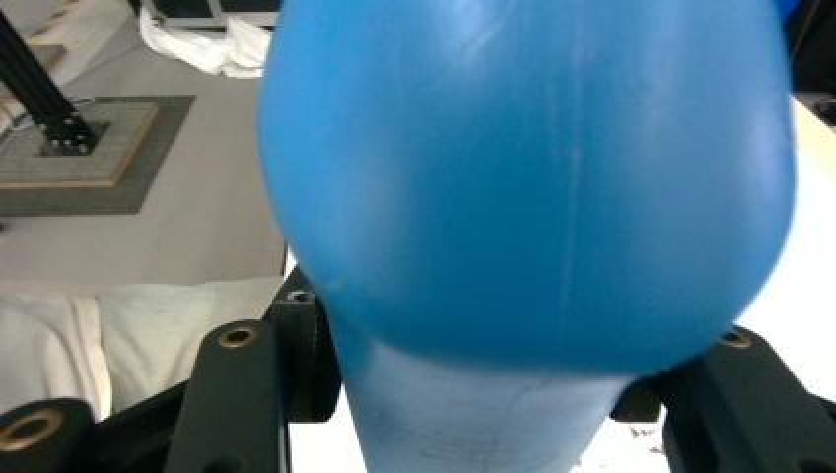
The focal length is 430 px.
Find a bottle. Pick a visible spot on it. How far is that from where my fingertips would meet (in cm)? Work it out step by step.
Where the fingertips would meet: at (450, 260), depth ≈ 11.2 cm
Bottle: at (523, 178), depth ≈ 4.4 cm
Forward = object depth - fingertip depth = 4.4 - 11.2 = -6.8 cm
Right of the fingertips ≈ 0.2 cm
Down from the fingertips ≈ -1.2 cm
Total distance = √(forward² + right² + down²) = √((-6.8)² + 0.2² + (-1.2)²) = 6.9 cm
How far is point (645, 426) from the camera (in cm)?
26.4
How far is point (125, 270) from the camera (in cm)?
116.5
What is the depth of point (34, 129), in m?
1.527
